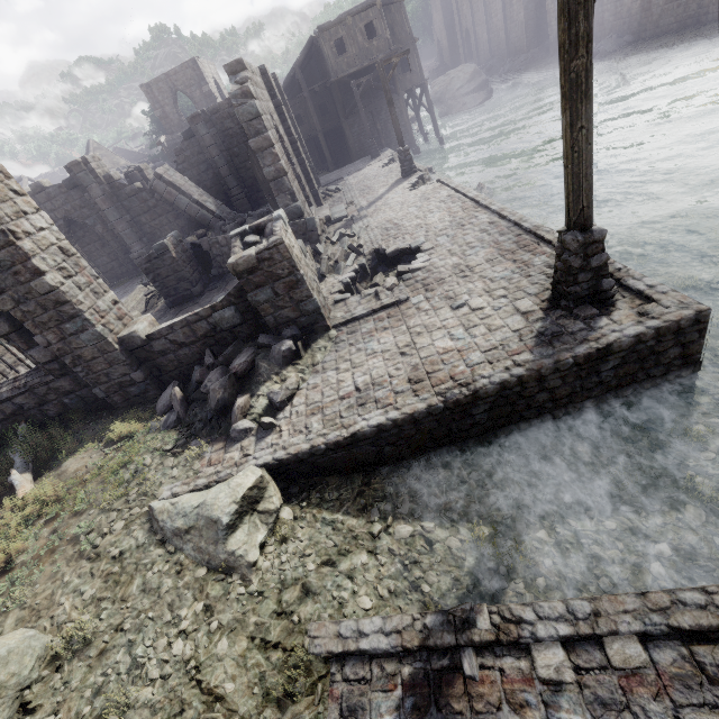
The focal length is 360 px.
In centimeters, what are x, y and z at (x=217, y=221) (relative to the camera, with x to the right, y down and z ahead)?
(-794, -769, 2009)

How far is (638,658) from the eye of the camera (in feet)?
10.5

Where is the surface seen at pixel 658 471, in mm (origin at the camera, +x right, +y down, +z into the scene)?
(4330, 1617, 5199)

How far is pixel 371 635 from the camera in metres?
4.05

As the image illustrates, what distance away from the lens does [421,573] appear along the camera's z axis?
4766mm

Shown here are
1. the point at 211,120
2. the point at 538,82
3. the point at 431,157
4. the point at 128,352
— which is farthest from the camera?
the point at 538,82

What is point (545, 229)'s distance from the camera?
851 cm

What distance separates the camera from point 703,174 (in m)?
12.1

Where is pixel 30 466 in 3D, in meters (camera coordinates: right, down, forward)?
(-6.97, 2.27, 7.62)

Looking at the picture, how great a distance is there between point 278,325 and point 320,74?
34.1m

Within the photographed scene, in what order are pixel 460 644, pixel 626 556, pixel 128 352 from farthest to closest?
1. pixel 128 352
2. pixel 626 556
3. pixel 460 644

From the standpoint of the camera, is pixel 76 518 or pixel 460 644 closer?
pixel 460 644

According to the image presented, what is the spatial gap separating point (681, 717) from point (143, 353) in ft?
34.0

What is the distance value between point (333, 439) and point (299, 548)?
1.61m

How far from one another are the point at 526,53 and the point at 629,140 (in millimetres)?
35744

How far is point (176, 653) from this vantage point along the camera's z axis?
418cm

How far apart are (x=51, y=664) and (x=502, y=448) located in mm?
6767

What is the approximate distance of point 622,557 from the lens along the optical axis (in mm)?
4500

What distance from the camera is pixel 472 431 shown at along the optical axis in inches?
235

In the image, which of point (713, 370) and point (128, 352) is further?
point (128, 352)

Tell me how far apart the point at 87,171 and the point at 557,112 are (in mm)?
30353

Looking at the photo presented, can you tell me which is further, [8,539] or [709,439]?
[8,539]

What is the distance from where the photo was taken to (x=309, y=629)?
432cm
